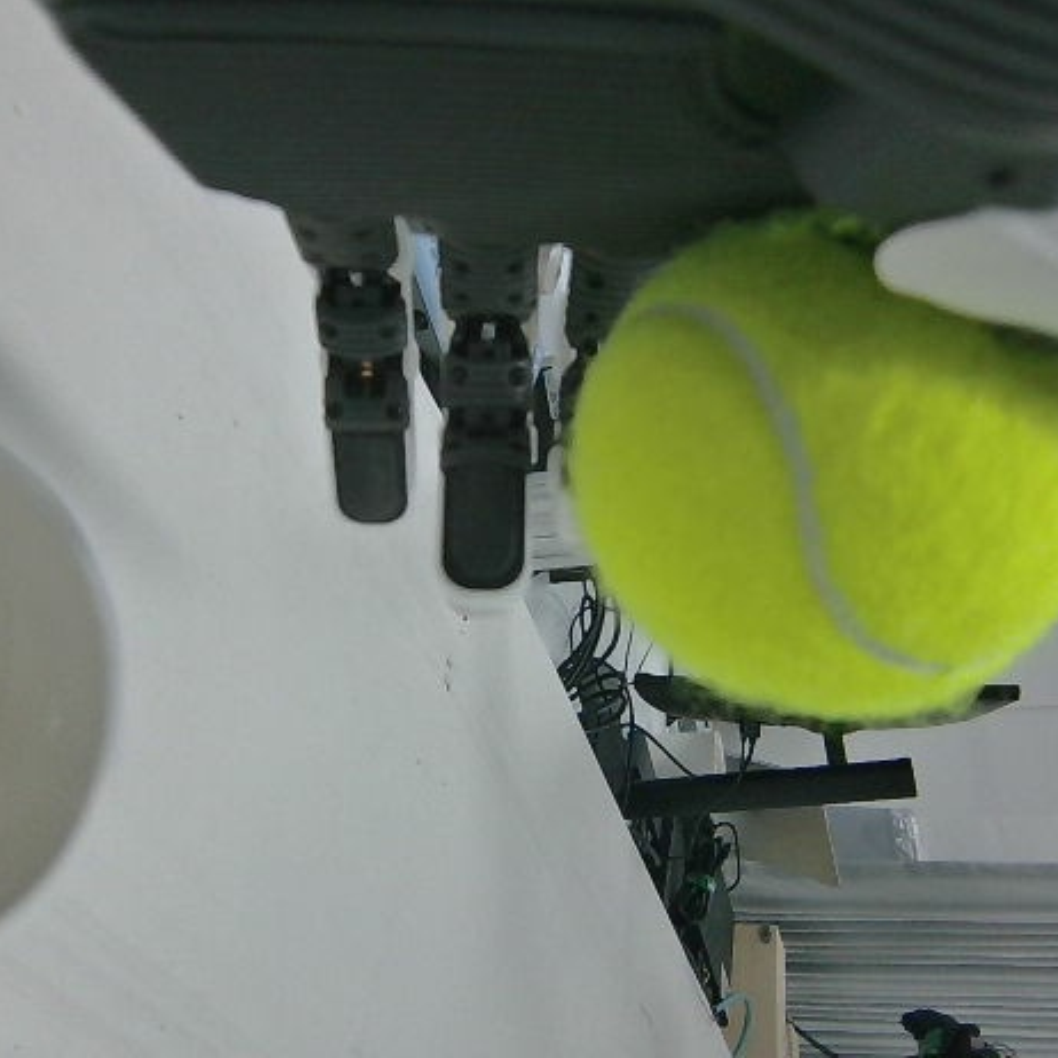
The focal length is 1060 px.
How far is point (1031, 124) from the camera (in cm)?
6.4
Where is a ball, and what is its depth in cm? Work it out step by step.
Pixel: (843, 486)
Opposite edges: (603, 348), (1054, 620)
Size in pixels = √((1054 − 603)² + (620 − 348)²) = 527 px
Physical size ≈ 5.0 cm
Depth = focal length × physical size ÷ size in pixels = 1060 × 5.0 ÷ 527 = 10.1 cm
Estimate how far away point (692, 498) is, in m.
0.102
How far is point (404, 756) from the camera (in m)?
0.517
